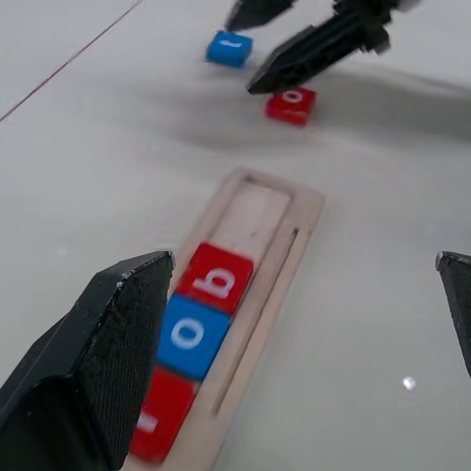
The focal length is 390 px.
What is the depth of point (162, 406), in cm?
15.6
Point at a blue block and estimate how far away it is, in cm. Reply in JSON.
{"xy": [229, 48], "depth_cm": 28.9}
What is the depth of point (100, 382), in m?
0.063
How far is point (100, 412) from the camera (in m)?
0.063
